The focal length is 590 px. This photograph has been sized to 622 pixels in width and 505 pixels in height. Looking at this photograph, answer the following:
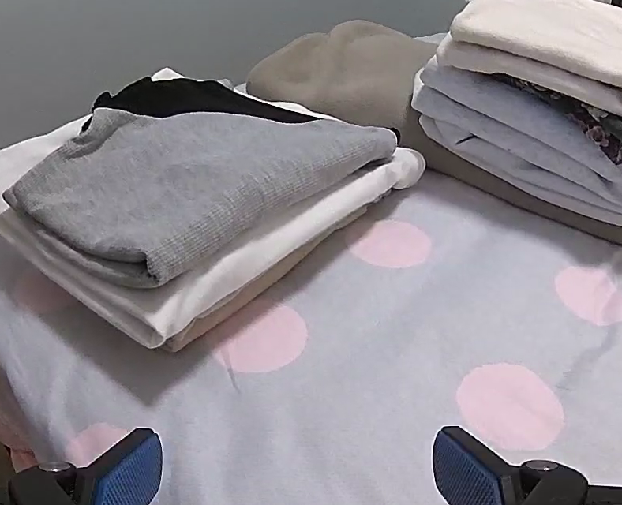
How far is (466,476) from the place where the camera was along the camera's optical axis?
11.9 centimetres

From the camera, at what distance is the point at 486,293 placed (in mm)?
443

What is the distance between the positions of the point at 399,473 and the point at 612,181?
1.057 ft

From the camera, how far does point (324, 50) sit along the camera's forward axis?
69.7 centimetres

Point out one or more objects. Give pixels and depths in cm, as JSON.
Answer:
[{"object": "beige garment", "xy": [335, 65], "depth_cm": 67.6}, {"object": "bedsheet", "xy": [455, 308], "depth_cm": 42.8}]

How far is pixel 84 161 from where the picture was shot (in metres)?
0.401

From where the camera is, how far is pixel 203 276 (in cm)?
34.5

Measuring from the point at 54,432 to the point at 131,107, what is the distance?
0.252 meters

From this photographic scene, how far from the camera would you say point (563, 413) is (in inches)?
13.66

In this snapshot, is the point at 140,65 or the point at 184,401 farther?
the point at 140,65

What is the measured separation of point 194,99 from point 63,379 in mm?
253

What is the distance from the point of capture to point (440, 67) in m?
0.512

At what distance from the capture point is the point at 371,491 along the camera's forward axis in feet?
0.989

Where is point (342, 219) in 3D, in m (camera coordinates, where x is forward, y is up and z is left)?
(0.480, 0.027, -0.025)

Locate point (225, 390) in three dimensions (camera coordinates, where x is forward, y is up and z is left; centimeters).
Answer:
(35.8, -8.6, 5.3)

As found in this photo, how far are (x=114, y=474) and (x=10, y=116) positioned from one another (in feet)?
4.830

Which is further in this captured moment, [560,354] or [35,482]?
[560,354]

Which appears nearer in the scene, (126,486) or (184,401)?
(126,486)
